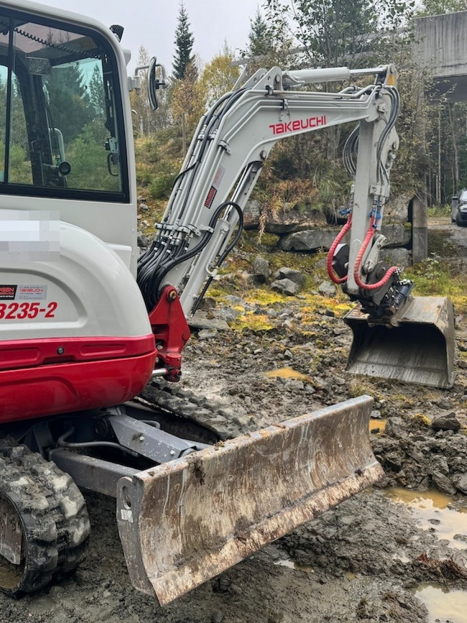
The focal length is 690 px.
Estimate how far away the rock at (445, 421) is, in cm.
497.3
